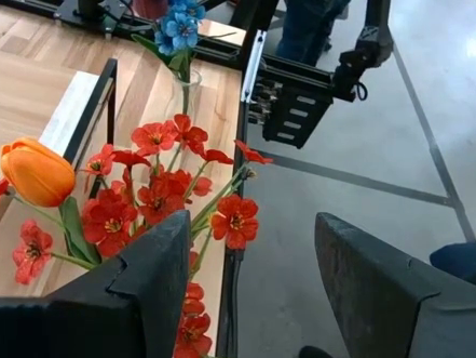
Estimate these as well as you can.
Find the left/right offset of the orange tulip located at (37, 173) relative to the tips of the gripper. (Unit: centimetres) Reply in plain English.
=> Lining my fingers up with the orange tulip located at (37, 173) takes a sideways move of 11.6 cm to the left.
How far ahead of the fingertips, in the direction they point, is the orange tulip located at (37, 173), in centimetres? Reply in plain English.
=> In the gripper's forward direction, the gap from the tips to the orange tulip located at (37, 173) measures 8.6 cm.
